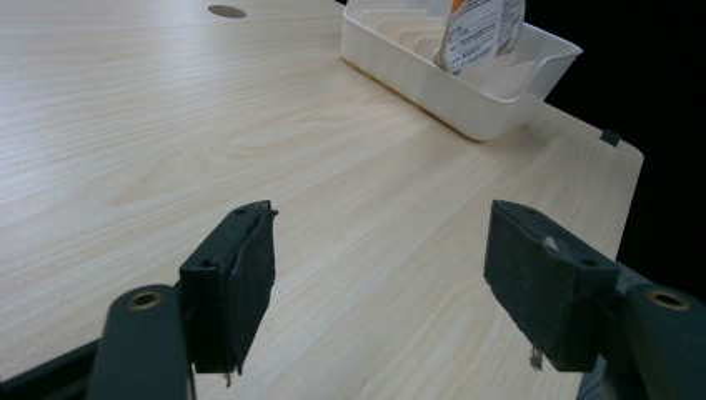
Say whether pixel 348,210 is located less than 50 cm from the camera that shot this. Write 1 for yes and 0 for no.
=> 1
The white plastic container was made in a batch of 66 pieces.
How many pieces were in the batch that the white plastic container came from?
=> The batch had 66 pieces.
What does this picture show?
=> A dark two-fingered gripper is held open above a light wood-grain tabletop, with a white plastic tray holding a labelled item near the back edge.
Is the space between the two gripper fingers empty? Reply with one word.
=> Yes
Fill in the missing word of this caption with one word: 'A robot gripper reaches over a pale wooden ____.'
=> Table
